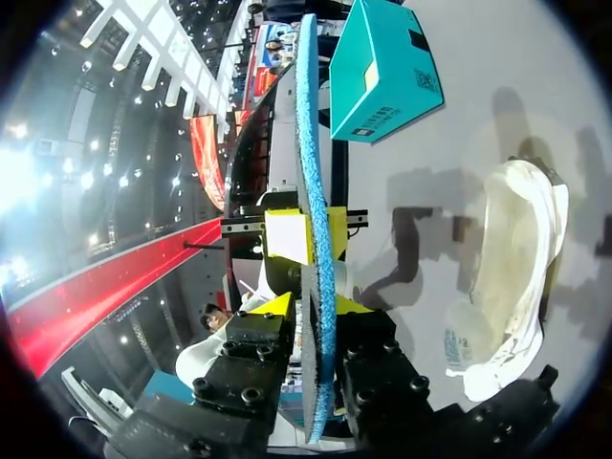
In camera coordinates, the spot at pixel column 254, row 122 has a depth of 2.389 metres.
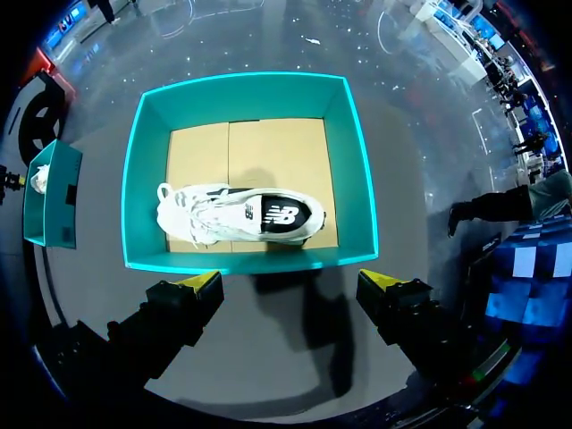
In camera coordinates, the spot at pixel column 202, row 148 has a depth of 0.357 metres.
